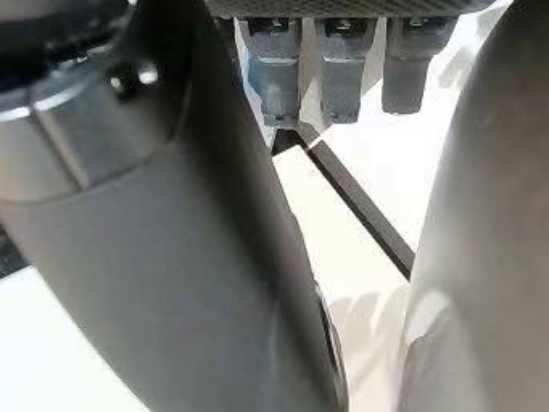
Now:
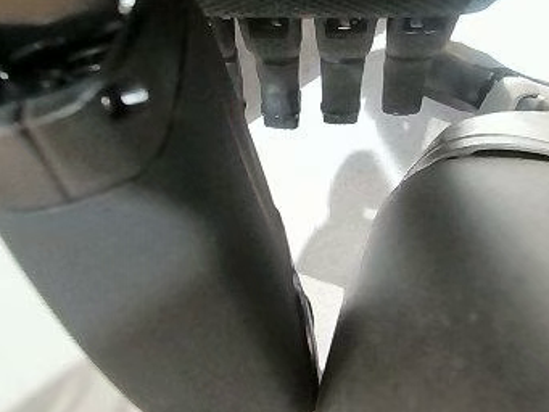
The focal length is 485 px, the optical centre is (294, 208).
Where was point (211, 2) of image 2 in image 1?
on the gripper
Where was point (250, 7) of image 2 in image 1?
on the gripper
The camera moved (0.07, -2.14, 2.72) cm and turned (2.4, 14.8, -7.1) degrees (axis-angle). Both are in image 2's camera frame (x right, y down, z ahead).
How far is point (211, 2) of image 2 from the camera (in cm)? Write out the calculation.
Match in image 1: it moves with the camera, so can't triangulate
Estimated depth ≈ 7.9 cm
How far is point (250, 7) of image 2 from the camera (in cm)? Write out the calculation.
Match in image 1: it moves with the camera, so can't triangulate
Estimated depth ≈ 8.3 cm
